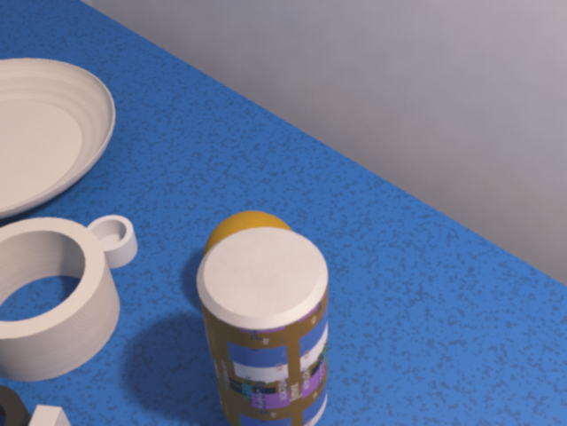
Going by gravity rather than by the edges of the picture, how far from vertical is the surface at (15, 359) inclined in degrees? 0 deg
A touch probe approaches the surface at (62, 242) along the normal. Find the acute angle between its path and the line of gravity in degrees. 90 deg
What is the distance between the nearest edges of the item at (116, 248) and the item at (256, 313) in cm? 12.3 cm
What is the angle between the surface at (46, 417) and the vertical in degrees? 90 deg
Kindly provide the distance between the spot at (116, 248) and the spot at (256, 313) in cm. 20.4 cm
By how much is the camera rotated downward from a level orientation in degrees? 45 deg
